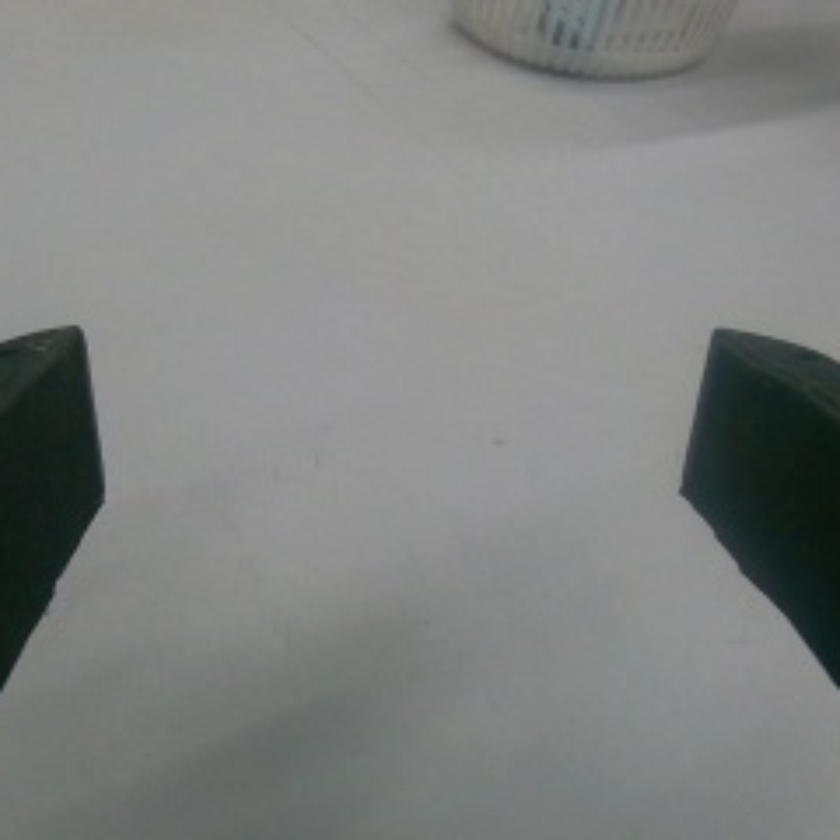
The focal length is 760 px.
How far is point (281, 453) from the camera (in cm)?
16.2
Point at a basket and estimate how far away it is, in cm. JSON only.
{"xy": [603, 40], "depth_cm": 30.1}
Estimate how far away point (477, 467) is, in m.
0.17
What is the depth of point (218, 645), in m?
0.13
